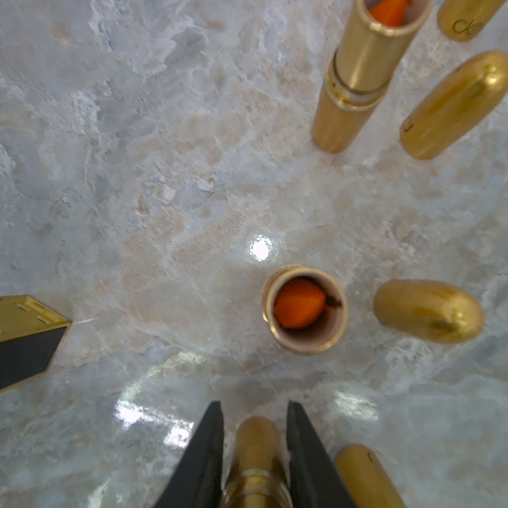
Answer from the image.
I need to center on the gold cap at (470, 92). Shift left or right?
a. left b. right
b.
Is the gold cylindrical lipstick tube at (368, 55) left or right of the gripper, and by how much?
a. left: 1.0 in b. right: 1.0 in
b.
Measured only along the gripper's pointing direction, how far away from the fingertips is the gold cap at (470, 92)?
a. 3.0 in b. 0.4 in c. 0.7 in d. 1.5 in
d.
Tell me whether the jaws would still fall short of the gold cylindrical lipstick tube at (368, 55) once pushed 0.3 in along their axis.
a. Yes b. No
a.
Camera frame question: should the TCP go up or down to point at the gold cylindrical lipstick tube at (368, 55)?
a. down b. up
b.
